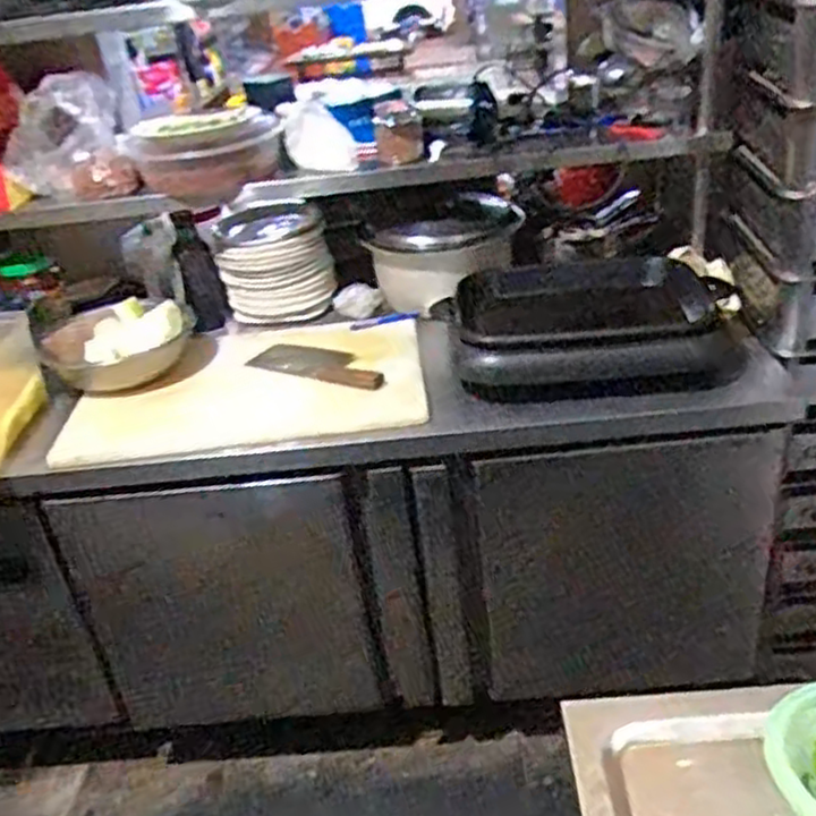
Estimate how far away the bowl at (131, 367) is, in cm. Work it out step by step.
Edge pixels: (40, 358), (191, 332)
Physical size: about 27.3 cm
Size in pixels = sqrt((191 - 40)^2 + (358 - 332)^2) = 153 px
Focal length: about 830 px
Distance from the camera = focal length * physical size / size in pixels = 830 * 27.3 / 153 = 148.1 cm
